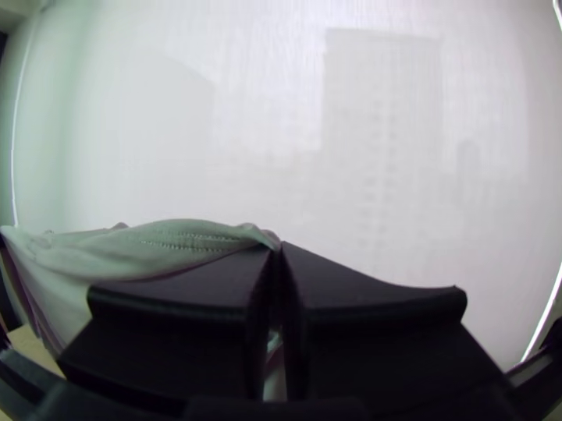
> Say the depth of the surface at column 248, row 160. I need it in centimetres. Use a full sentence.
The distance from the camera to the surface at column 248, row 160 is 47.5 cm.
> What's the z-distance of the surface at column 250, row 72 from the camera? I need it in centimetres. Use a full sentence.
The camera is separated from the surface at column 250, row 72 by 44.7 cm.
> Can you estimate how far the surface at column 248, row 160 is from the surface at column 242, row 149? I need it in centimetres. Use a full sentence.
The real-world distance between the surface at column 242, row 149 and the surface at column 248, row 160 is approximately 2.3 cm.
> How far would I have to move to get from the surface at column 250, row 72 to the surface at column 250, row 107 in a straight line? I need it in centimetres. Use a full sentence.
Taking depth into account, the surface at column 250, row 72 and the surface at column 250, row 107 are 7.1 cm apart.
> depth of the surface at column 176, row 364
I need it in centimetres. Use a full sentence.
The estimated depth of the surface at column 176, row 364 from the camera is 3.5 cm.
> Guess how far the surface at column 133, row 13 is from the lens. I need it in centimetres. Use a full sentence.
The distance between the lens and the surface at column 133, row 13 is 46.4 cm.
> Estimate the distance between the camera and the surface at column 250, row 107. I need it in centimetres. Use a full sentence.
The camera depth at the surface at column 250, row 107 is 45.8 cm.
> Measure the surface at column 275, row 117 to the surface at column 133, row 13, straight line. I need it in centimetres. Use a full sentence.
The distance from the surface at column 275, row 117 to the surface at column 133, row 13 is 49.0 cm.
